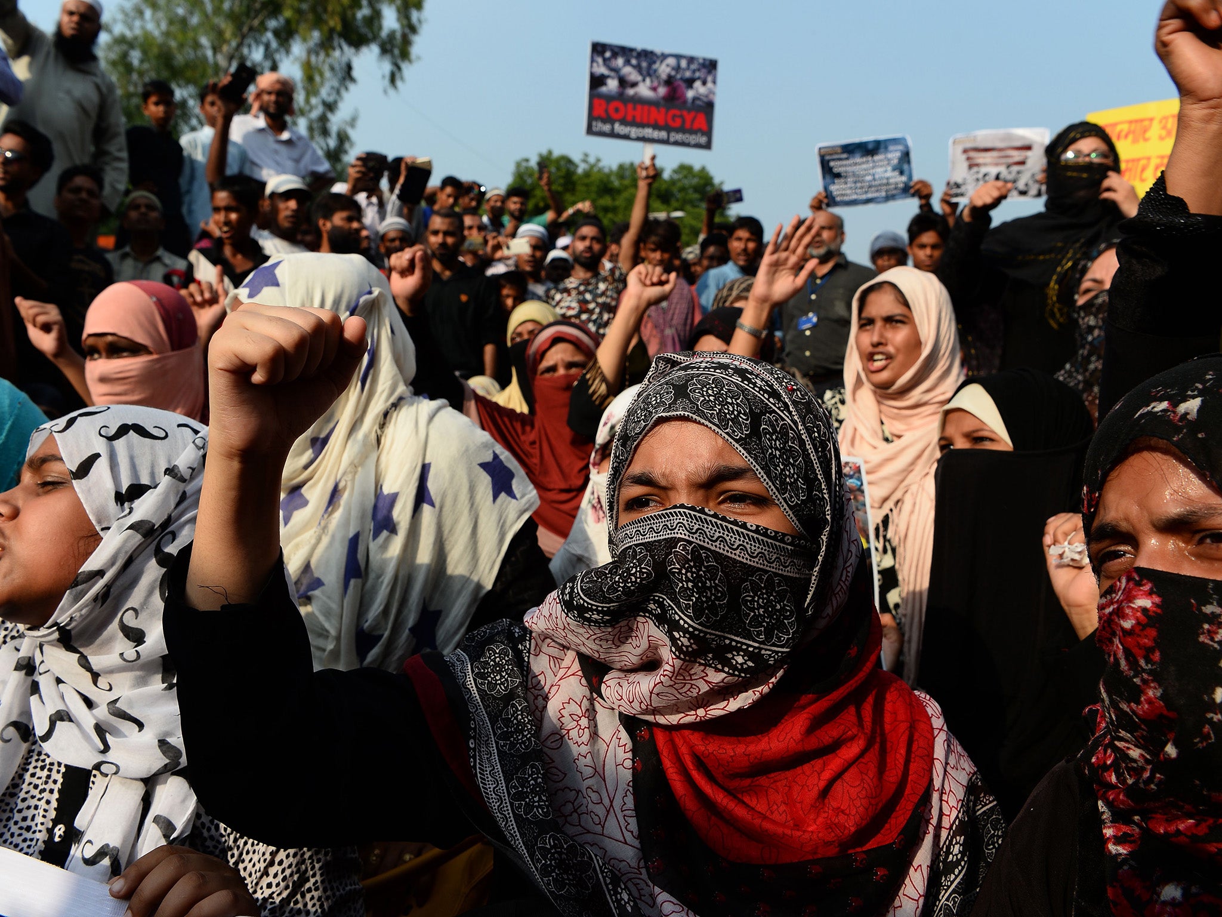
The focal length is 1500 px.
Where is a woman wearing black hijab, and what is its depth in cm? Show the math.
Pixel: (1005, 578)
Endpoints: (1005, 373), (1008, 817)
Span in pixels = sqrt((1008 - 1005)**2 + (817 - 373)**2) = 444 px
Actual span ~ 87.4 cm
Distance = focal length * actual span / span in pixels = 1500 * 87.4 / 444 = 295.3 cm
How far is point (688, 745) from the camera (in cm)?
234.9
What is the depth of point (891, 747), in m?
2.375
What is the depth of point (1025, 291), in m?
4.000
